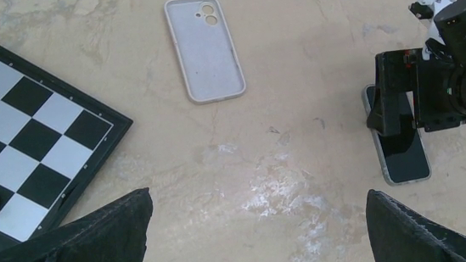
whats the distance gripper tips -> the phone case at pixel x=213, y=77 The fingertips are 351 millimetres from the phone case at pixel x=213, y=77.
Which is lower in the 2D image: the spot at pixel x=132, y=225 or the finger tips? The spot at pixel x=132, y=225 is lower in the 2D image.
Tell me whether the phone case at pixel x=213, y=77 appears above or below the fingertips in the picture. The phone case at pixel x=213, y=77 appears above the fingertips in the picture.
